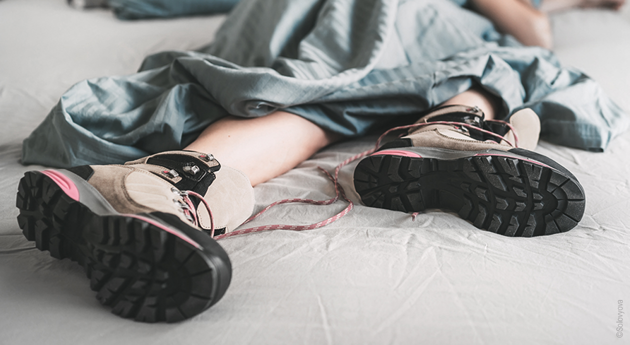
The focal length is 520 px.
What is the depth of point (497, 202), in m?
0.655
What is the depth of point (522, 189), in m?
0.641
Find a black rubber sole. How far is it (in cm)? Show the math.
Position in the image: (475, 190)
Endpoints: (354, 175), (584, 203)
Span in the image = sqrt((584 - 354)**2 + (203 - 175)**2) = 232 px
True span ~ 29.6 cm
Distance from the camera = focal length * true span / span in the image = 520 * 29.6 / 232 = 66.3 cm
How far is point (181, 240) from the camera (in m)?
0.489
